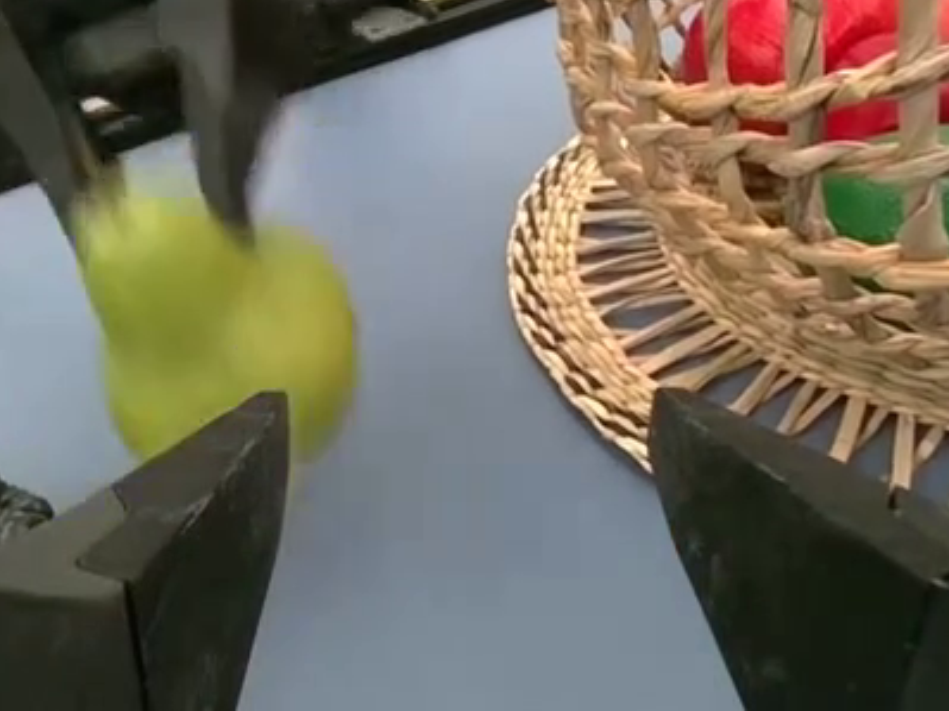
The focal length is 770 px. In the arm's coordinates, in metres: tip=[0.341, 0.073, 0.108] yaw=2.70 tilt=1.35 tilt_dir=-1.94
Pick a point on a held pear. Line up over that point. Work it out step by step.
Held pear: pixel (215, 343)
Where the gripper would land: below the picture
Offset right in the picture ≈ -0.072 m
Offset up in the picture ≈ 0.083 m
Picture right, in the arm's axes = (cos(yaw), sin(yaw)) = (cos(2.70), sin(2.70)) = (-0.904, 0.427)
Picture up, in the arm's axes = (-sin(yaw), cos(yaw)) = (-0.427, -0.904)
Move = offset right · picture right + offset up · picture up = -0.072 · (-0.904, 0.427) + 0.083 · (-0.427, -0.904) = (0.030, -0.106) m
Target = tip + move = (0.341, 0.073) + (0.030, -0.106) = (0.371, -0.033) m
Length of the move = √(0.030² + (-0.106)²) = 0.110 m
Lined up before moving (within 0.02 m)? 0.110 ≥ 0.02, so no
